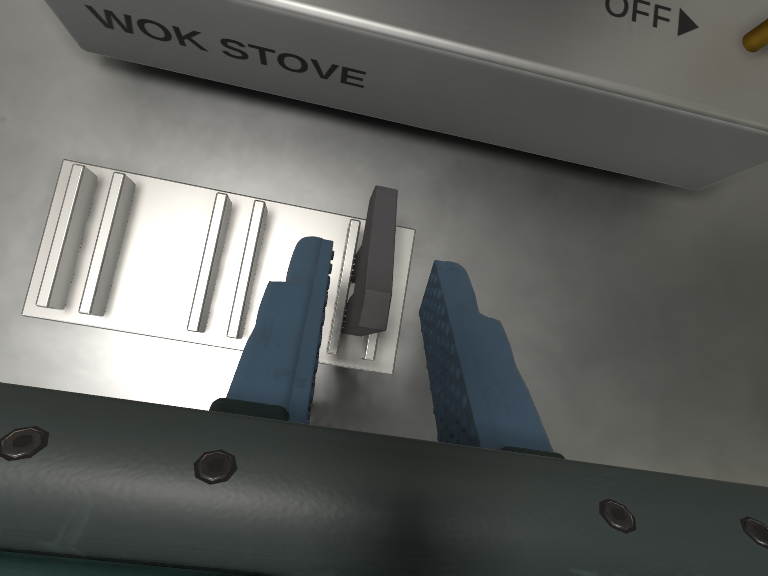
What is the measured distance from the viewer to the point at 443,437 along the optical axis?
0.109 metres

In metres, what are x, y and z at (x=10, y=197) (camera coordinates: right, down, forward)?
(-0.162, -0.039, 0.213)

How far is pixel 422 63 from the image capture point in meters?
0.181

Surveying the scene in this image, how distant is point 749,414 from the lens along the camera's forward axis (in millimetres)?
255

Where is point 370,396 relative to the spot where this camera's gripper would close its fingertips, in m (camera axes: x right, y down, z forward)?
(-0.004, 0.053, 0.074)

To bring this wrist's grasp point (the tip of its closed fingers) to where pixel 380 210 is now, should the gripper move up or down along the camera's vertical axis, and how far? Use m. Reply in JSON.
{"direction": "up", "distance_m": 0.025}

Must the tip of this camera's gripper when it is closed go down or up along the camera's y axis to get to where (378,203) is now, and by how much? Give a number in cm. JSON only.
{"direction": "up", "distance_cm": 2.8}

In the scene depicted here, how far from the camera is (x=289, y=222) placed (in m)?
0.226

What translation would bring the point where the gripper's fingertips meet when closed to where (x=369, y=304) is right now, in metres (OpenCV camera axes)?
(-0.003, 0.008, 0.001)

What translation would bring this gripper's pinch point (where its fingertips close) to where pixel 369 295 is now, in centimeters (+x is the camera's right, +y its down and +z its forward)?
(-0.3, 0.6, 0.1)

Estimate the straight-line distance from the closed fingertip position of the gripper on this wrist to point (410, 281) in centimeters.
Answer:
8.4

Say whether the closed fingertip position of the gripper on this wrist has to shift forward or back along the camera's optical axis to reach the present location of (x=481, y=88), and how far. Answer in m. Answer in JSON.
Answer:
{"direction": "forward", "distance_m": 0.038}

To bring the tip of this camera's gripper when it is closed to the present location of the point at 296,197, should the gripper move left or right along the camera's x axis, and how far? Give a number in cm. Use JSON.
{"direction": "left", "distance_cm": 4.0}

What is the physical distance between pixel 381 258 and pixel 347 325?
45 millimetres

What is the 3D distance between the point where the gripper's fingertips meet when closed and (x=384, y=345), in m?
0.079

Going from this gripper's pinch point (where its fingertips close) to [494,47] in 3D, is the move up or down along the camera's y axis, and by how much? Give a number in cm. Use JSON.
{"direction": "up", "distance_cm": 8.2}

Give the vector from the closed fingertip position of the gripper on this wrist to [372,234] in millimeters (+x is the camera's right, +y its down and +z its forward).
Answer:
(-2, -15, 18)

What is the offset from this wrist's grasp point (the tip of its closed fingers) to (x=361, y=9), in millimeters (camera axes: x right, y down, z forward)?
(-6, -92, 15)

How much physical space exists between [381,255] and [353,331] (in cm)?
3.7

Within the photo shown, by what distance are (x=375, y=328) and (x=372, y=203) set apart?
0.054m
